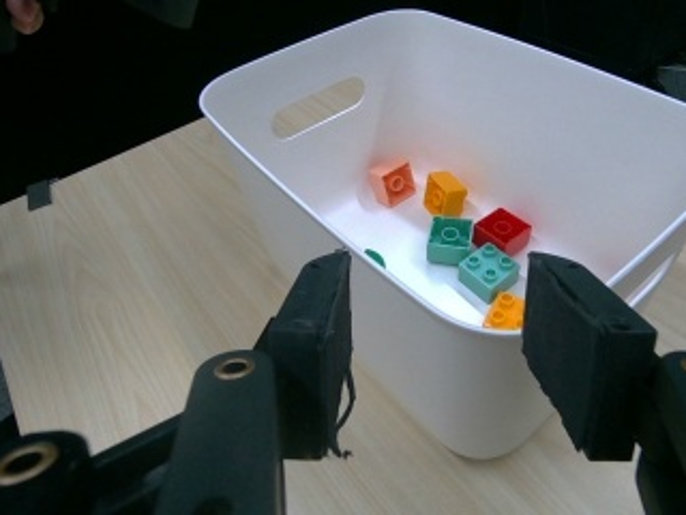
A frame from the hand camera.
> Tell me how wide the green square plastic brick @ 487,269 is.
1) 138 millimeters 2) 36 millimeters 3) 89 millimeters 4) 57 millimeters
2) 36 millimeters
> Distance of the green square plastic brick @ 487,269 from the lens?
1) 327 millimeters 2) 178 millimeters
1) 327 millimeters
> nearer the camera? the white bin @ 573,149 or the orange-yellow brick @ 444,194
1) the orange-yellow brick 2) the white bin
2) the white bin
